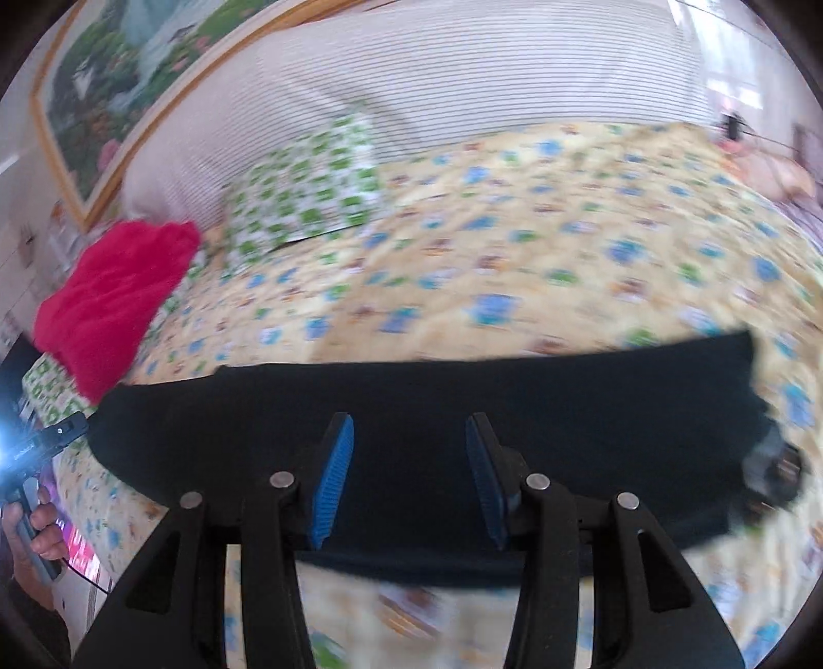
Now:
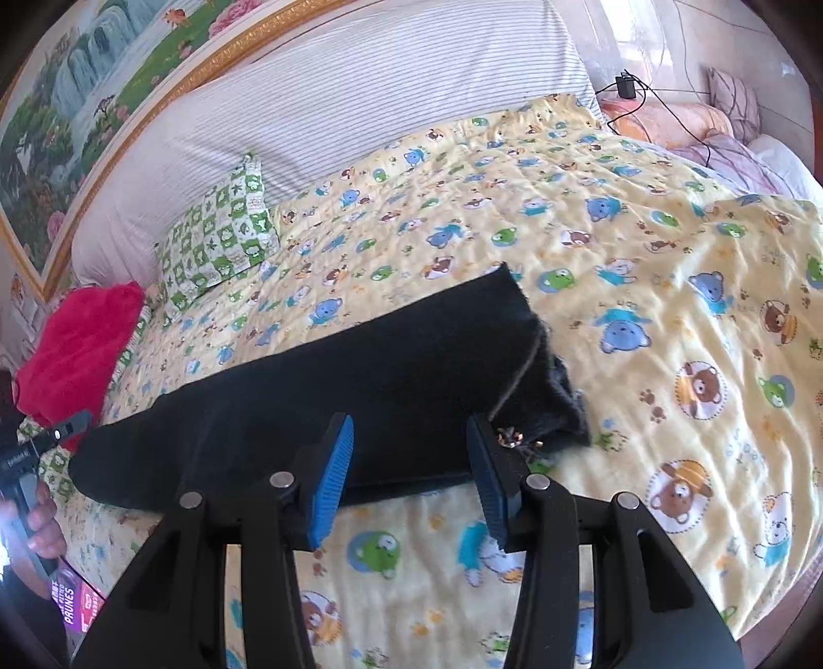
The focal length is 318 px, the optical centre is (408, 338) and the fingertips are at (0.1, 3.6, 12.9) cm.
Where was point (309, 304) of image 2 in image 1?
[459, 293]
